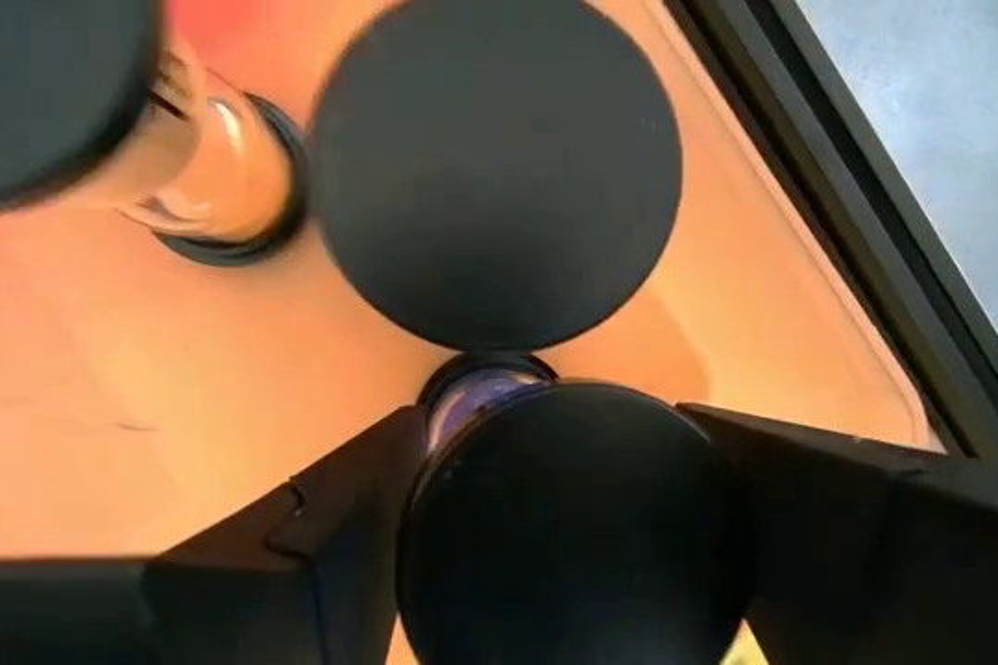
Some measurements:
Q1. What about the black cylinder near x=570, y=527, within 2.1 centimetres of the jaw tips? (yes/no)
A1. no

